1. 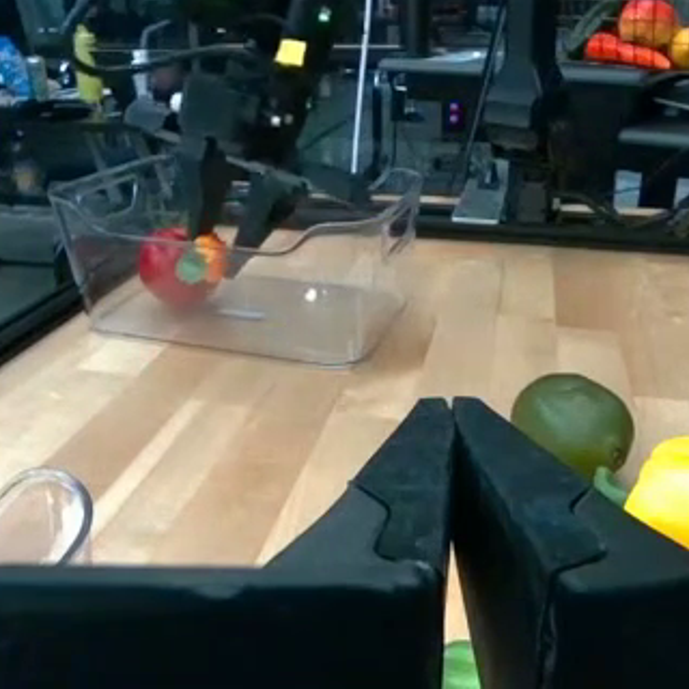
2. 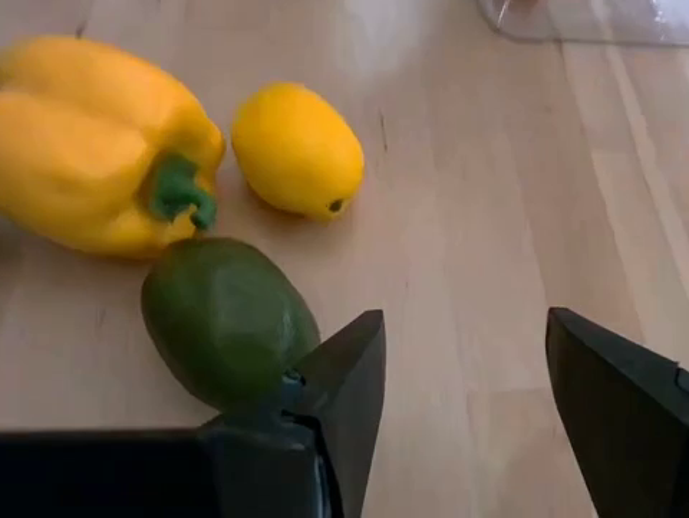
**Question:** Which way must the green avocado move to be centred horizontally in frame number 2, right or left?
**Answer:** Right.

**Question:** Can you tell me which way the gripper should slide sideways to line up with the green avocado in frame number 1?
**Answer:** Right.

